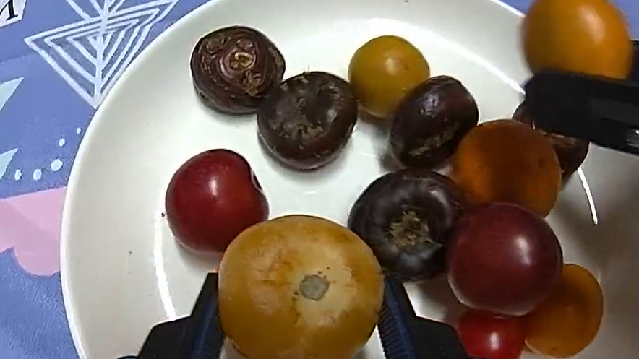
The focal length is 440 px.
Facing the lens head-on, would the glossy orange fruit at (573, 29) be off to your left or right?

Left

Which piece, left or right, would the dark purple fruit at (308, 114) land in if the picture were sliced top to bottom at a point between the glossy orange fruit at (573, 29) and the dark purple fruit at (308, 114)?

Left

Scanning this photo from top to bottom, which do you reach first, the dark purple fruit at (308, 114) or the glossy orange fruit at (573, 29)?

The glossy orange fruit

